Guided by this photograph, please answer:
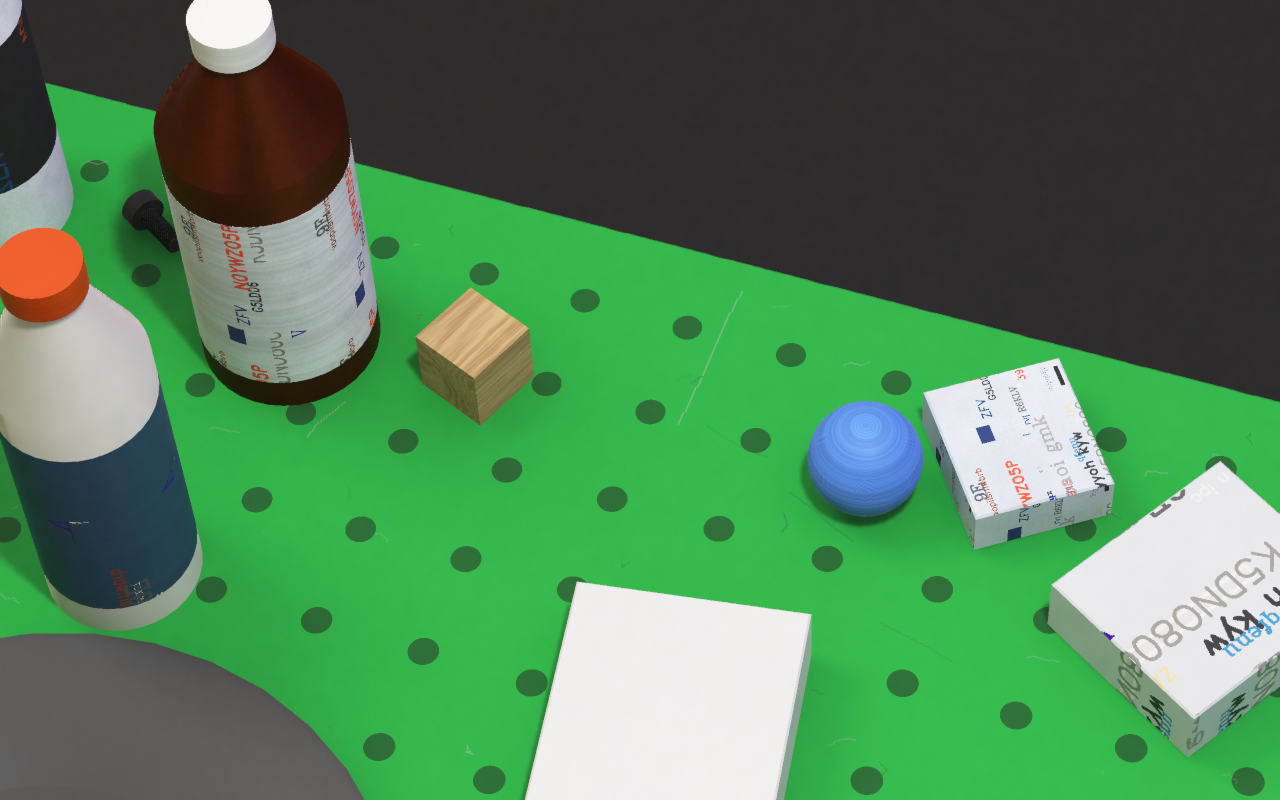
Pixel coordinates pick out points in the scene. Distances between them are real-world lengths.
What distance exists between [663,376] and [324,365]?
130 millimetres

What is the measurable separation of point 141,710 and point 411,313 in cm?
20.6

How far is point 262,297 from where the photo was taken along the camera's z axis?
1308 mm

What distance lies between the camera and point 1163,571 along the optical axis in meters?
1.271

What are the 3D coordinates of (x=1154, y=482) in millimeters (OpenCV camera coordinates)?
(193, 31, 1327)

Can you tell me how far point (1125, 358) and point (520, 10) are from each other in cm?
47.5

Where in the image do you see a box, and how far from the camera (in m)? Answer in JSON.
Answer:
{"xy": [1183, 609], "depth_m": 1.261}

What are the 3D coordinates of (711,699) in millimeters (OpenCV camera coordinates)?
(25, 105, 1246)

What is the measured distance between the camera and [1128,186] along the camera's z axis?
2218mm

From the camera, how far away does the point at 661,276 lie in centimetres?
139.3

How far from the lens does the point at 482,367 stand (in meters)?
1.333

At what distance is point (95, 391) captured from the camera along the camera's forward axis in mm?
1200

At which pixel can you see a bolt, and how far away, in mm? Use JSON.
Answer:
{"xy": [150, 218], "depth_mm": 1407}

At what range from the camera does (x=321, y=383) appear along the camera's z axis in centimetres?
135.7

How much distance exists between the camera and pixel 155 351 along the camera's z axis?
1.382 meters

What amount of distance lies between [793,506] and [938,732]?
11.1cm

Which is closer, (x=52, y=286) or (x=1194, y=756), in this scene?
(x=52, y=286)

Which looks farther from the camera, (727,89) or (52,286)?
(727,89)

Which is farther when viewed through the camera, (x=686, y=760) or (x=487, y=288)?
(x=487, y=288)
